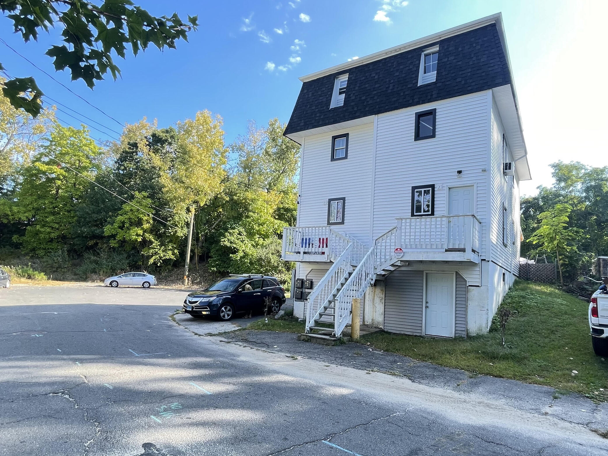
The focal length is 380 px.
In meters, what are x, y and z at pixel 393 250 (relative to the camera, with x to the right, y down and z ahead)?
(2.87, 0.75, 11.72)

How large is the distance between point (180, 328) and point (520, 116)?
561 inches

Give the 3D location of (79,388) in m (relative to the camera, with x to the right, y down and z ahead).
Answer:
(-3.22, 2.34, 5.59)

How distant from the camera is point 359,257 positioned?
1322 centimetres

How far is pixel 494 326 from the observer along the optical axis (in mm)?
11072

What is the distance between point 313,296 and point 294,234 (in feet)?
11.8

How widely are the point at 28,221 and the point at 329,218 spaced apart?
3665 cm

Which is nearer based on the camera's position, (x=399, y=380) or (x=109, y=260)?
(x=399, y=380)

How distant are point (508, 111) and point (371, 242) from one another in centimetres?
683

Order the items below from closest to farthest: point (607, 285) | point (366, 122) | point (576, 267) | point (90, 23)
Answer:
1. point (90, 23)
2. point (607, 285)
3. point (366, 122)
4. point (576, 267)

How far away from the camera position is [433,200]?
12539mm

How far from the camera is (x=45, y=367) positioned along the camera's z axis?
6744 millimetres

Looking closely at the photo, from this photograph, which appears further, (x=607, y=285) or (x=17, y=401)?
(x=607, y=285)

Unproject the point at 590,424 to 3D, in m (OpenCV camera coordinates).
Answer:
(3.92, 2.68, 4.77)

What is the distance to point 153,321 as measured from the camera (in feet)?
44.0

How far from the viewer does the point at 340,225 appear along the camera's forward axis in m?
14.5

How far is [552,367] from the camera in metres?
7.55

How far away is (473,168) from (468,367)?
6600 millimetres

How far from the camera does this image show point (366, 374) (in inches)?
291

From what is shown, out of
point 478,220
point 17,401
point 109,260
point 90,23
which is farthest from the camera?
point 109,260

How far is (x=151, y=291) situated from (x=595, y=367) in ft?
86.1

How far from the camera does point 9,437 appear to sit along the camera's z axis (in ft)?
12.8

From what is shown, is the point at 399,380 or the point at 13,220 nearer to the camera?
the point at 399,380
